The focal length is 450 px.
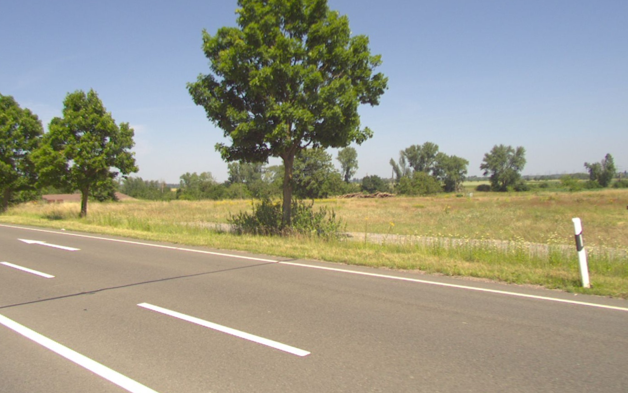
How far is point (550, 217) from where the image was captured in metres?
24.9

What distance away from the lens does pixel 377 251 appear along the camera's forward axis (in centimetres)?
1086

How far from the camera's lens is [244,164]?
1701 cm

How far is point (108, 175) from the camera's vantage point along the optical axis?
1028 inches

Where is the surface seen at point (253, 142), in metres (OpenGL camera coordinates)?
(-1.93, 1.64, -14.15)

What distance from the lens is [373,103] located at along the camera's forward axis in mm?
16426

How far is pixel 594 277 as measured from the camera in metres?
7.40

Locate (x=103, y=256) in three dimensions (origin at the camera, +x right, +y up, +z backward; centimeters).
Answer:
(-506, -141, -1060)

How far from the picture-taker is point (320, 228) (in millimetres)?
15740

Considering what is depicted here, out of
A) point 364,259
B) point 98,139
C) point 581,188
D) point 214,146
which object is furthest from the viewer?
point 581,188

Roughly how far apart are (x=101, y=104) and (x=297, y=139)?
15858 millimetres

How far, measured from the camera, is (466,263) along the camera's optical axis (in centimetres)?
966

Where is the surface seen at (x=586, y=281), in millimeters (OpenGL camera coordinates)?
(4159, -1261, -7300)

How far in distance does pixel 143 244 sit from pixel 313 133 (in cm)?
628

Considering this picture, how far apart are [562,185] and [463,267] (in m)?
83.9

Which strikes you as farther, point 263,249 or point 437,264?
point 263,249

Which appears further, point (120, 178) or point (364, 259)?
point (120, 178)

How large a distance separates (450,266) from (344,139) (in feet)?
22.1

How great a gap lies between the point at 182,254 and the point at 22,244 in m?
6.40

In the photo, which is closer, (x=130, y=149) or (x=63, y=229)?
(x=63, y=229)

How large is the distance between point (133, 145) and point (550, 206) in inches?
1168

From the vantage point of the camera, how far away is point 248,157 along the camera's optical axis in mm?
15355

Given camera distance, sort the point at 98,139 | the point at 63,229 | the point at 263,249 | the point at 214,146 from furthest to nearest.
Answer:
the point at 98,139
the point at 63,229
the point at 214,146
the point at 263,249
